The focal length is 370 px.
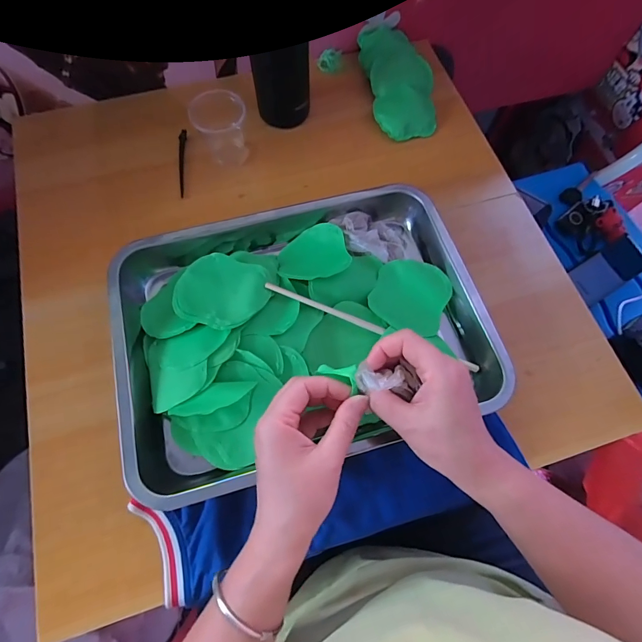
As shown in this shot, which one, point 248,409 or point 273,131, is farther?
point 273,131

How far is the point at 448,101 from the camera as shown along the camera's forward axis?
0.563m

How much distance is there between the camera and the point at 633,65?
0.867m

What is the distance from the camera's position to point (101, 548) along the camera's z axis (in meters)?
0.333

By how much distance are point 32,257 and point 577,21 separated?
1314 mm

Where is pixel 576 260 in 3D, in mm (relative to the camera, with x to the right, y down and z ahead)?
(391, -92, 570)

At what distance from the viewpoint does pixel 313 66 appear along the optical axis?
58.8cm

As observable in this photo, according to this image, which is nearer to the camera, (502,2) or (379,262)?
(379,262)

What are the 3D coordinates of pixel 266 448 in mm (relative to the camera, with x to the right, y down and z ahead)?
(-37, 85, 247)

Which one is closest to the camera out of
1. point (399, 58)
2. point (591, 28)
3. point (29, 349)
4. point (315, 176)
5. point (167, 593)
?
point (167, 593)

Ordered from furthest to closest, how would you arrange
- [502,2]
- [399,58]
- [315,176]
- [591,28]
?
[502,2] > [591,28] > [399,58] > [315,176]

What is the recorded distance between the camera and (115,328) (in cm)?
35.4

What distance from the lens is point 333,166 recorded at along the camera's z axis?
499 mm

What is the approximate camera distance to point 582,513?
10.48 inches

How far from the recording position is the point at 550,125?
3.426 feet

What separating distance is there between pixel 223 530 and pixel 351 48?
0.683m

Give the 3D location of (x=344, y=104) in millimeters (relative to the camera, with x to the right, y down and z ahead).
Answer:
(35, -324, 556)

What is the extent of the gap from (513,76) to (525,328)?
1.038 meters

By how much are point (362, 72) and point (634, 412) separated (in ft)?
1.933

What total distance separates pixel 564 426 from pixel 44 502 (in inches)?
20.90

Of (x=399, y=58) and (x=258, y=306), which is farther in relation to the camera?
(x=399, y=58)

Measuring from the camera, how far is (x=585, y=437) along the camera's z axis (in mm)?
409

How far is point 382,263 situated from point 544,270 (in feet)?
0.648
